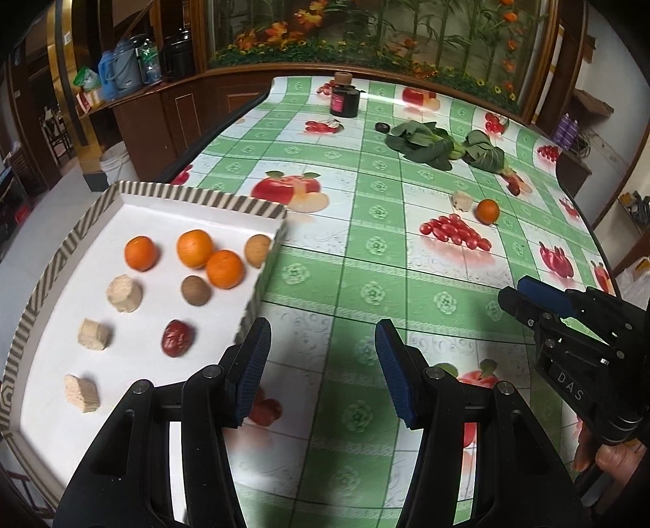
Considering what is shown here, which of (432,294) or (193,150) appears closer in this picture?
(432,294)

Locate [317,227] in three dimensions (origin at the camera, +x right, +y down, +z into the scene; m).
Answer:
(-0.005, -0.038, 0.248)

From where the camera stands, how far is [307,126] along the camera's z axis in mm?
394

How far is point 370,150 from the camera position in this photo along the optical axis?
351mm

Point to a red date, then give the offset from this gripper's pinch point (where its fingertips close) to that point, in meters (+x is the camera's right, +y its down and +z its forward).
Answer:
[178, 338], offset (-0.100, 0.016, 0.018)

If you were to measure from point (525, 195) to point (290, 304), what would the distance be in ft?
1.51

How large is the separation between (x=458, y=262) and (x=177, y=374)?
0.892ft

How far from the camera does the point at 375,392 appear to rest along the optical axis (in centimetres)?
15.7

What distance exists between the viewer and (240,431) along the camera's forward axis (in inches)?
5.35

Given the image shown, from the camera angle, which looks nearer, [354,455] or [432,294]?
[354,455]

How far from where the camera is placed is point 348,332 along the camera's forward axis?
0.604 ft

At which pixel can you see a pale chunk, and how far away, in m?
(463, 201), 0.271 m

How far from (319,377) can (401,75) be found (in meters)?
1.32

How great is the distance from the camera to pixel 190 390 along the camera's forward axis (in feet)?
0.22

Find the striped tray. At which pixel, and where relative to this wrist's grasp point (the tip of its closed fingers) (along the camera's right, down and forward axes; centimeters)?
(195, 197), offset (-12.4, -10.2, 8.8)

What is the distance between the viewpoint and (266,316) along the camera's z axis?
188 millimetres

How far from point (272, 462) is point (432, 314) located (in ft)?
0.56

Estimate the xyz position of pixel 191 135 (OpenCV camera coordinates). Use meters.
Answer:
(-0.767, -0.764, 1.177)

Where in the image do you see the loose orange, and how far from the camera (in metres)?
(488,211), 0.254 metres

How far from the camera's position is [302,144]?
0.35 meters
